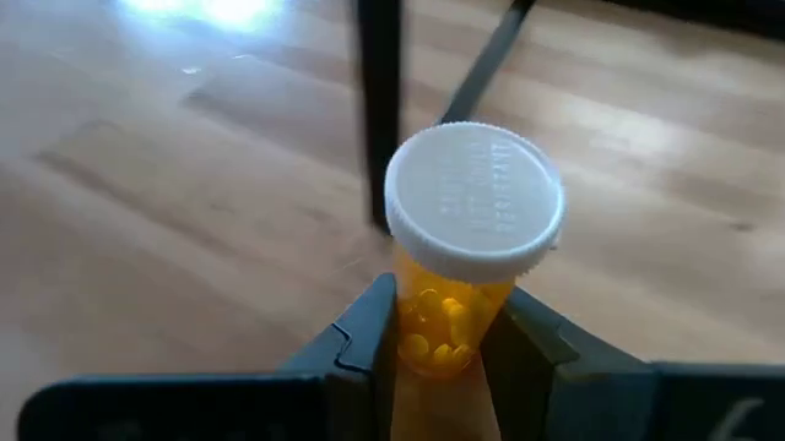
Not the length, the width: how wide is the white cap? 1.0 inches
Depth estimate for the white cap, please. 2.3 inches
